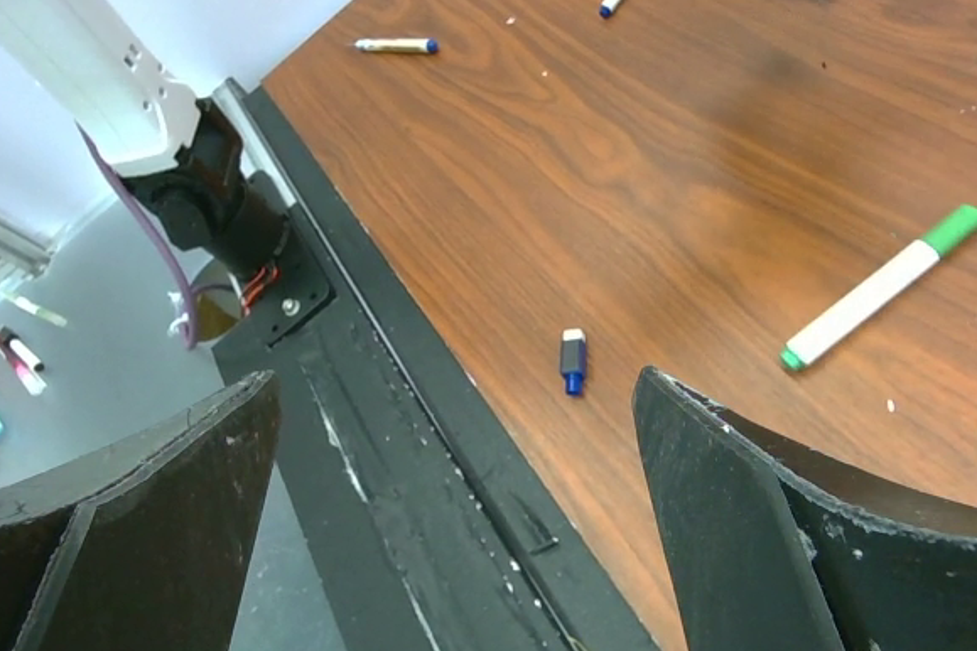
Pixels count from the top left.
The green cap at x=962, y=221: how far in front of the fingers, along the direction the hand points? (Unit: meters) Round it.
0.16

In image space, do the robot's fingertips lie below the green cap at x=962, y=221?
yes

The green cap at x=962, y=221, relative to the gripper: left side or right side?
right

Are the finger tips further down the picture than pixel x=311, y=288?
yes

